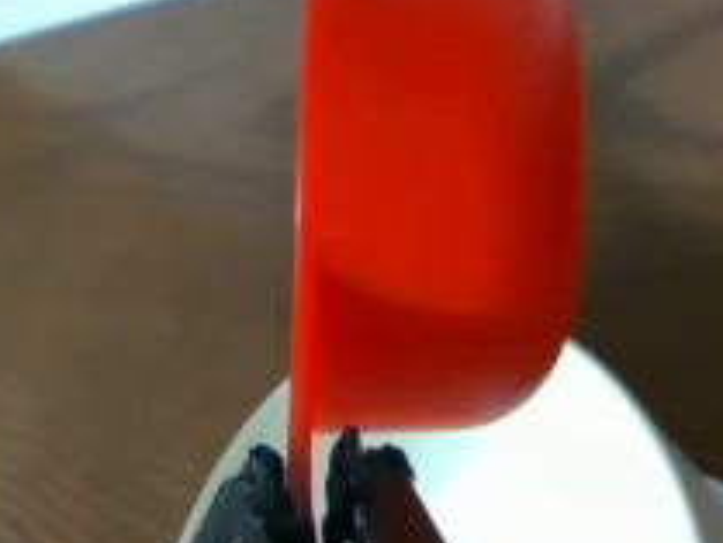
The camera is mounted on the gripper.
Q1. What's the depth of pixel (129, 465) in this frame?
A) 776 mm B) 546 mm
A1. B

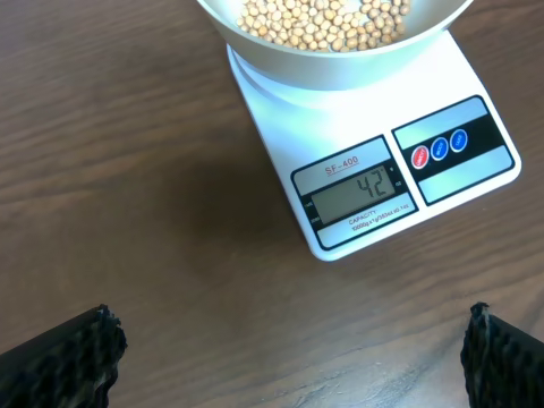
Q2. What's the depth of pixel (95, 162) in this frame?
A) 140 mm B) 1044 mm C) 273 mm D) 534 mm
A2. C

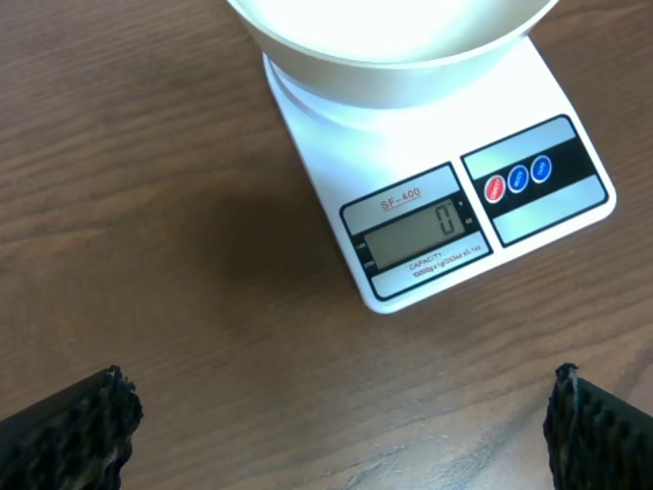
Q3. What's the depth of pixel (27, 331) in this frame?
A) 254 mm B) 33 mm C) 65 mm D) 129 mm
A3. A

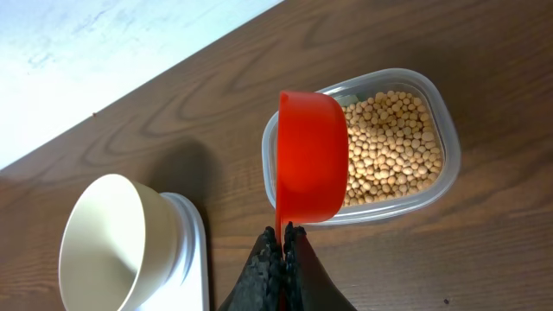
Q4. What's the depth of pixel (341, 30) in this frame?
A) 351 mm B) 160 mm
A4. A

